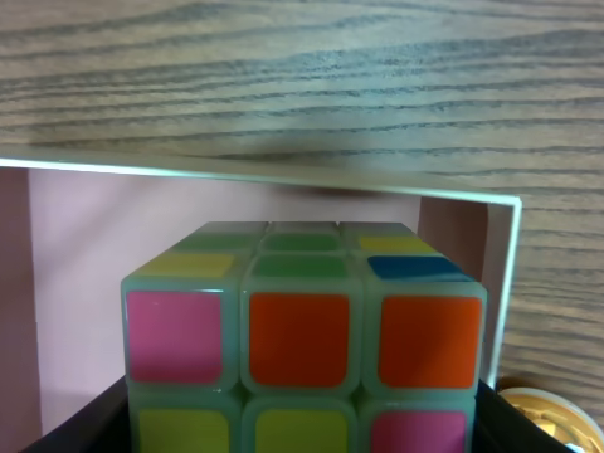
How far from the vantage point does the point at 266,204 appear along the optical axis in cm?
19.0

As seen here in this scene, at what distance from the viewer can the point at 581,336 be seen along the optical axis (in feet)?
0.632

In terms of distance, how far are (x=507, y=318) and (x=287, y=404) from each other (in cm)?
16.4

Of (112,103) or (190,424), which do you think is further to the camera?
(112,103)

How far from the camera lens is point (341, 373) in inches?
2.47

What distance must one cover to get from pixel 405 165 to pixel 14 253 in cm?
18.5

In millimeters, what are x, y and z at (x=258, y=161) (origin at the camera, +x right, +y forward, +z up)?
(-20, 186, 30)

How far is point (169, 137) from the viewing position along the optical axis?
187 mm

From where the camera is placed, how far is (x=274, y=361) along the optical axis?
0.205ft

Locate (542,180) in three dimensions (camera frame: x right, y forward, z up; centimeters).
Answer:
(10.7, 18.1, 2.0)

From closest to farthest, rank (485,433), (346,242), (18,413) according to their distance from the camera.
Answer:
1. (485,433)
2. (346,242)
3. (18,413)

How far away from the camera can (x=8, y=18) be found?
0.182 m

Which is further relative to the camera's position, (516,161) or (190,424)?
(516,161)

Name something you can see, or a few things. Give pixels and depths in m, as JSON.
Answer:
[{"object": "colour-tiled puzzle cube", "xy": [301, 340], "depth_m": 0.062}]

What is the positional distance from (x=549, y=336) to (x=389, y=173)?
0.359 ft

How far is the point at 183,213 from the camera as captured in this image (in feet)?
0.632

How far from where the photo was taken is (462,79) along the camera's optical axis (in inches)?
6.93
